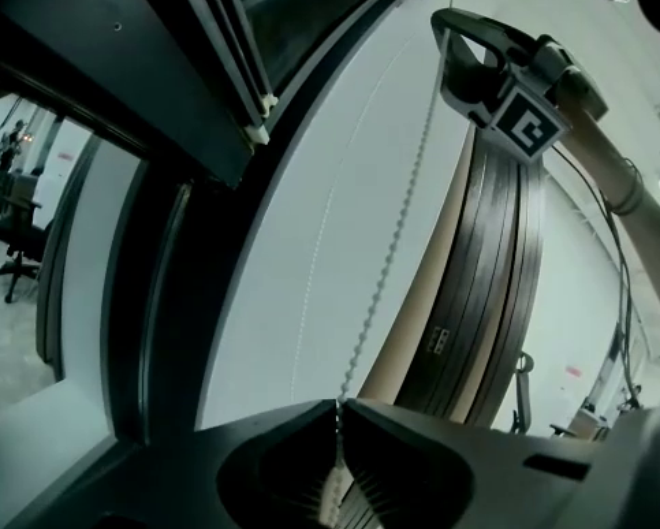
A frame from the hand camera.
Distance of the surface at (392, 120) relative to the surface at (252, 365)?
A) 0.46 m
B) 0.25 m
-> A)
What is the depth value of the surface at (336, 114)?
A) 0.64 m
B) 0.31 m
-> B)
Distance of the surface at (395, 141) from the lens?
A) 1.31 m
B) 0.31 m
C) 0.64 m
-> B)
Need depth of the surface at (168, 408) from the camera.
A) 0.48 m
B) 0.27 m
-> B)
